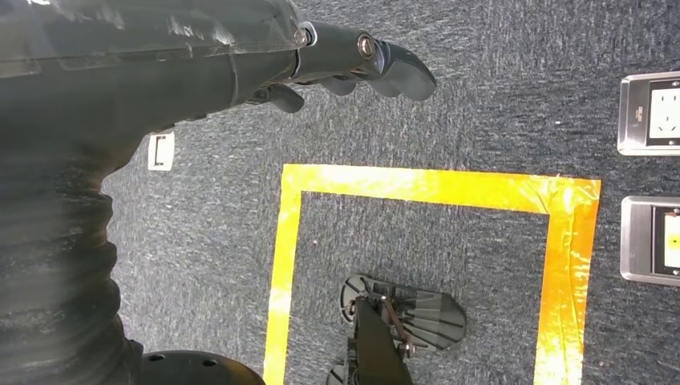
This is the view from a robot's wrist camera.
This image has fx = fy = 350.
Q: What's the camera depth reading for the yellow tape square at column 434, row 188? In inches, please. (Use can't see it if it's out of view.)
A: 26.0 in
